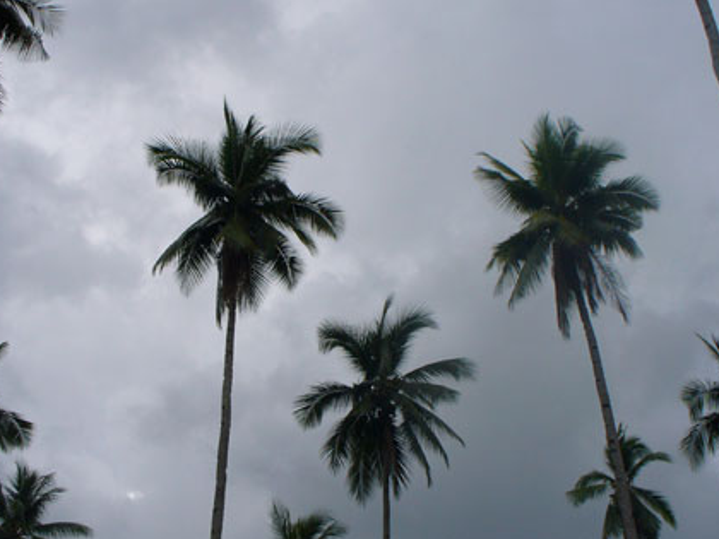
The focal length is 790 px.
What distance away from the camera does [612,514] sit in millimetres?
35708

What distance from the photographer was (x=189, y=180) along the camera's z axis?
25137 mm

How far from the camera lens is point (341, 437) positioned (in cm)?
3449

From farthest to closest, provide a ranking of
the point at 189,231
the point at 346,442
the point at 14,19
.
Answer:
the point at 346,442
the point at 189,231
the point at 14,19

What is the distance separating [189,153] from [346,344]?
1373 cm

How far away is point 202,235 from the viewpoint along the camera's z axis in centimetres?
2522

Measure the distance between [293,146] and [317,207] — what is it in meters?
2.17

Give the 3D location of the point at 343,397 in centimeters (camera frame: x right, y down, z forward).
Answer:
(-72, 561, 3475)

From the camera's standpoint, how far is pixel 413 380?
113 feet

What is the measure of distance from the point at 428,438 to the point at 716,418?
11808mm

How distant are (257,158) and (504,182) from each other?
10.1m

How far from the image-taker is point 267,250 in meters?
25.3

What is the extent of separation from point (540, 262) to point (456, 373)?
7.38 meters

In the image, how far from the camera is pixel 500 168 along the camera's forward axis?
30.4 meters

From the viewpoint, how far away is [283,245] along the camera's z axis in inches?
1022

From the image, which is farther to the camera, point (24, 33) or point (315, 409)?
point (315, 409)

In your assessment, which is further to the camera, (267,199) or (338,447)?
(338,447)

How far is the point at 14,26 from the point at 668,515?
32.1 metres

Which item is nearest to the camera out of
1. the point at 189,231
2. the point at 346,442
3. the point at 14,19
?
the point at 14,19

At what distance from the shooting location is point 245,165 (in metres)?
25.2

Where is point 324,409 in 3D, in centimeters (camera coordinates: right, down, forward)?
(-155, 616, 3487)

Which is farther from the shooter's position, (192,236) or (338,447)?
(338,447)

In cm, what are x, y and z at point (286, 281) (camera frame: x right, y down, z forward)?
(-245, 40, 2652)
